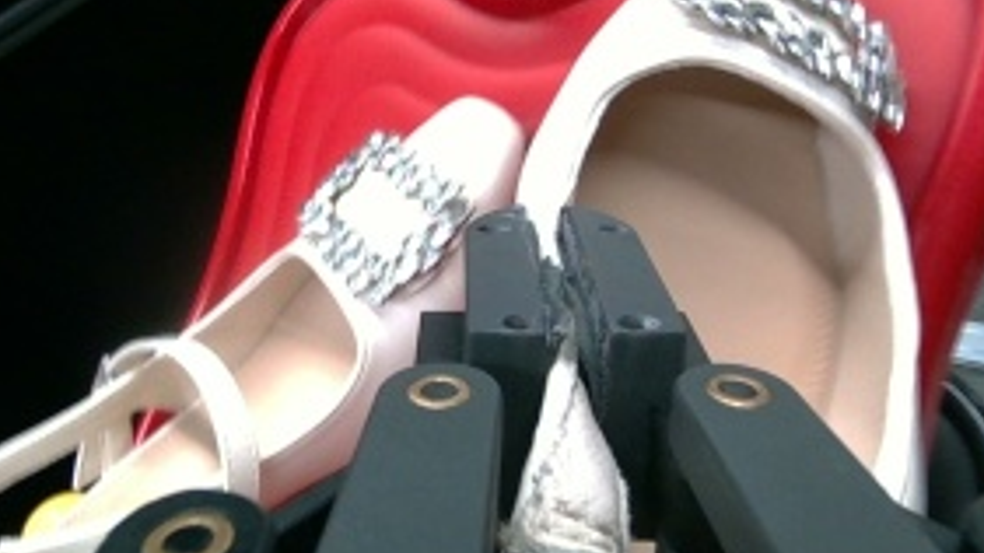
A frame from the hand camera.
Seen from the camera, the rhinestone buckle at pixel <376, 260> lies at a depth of 21.0 cm.
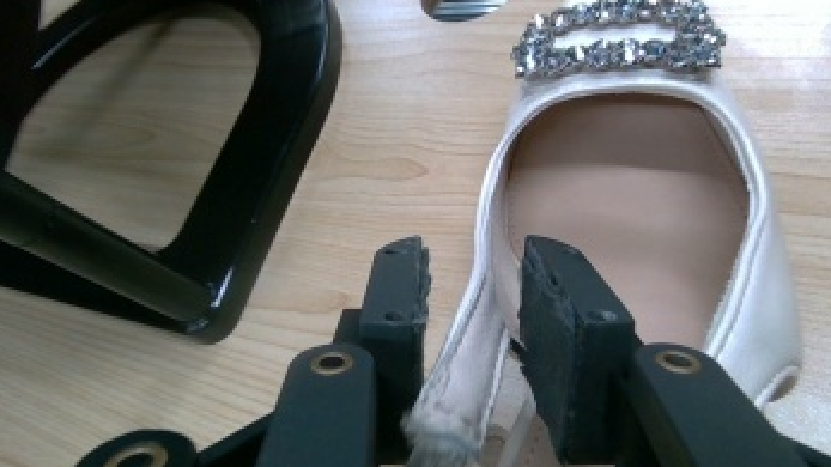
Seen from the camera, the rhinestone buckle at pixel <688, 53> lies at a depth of 12.8 cm.
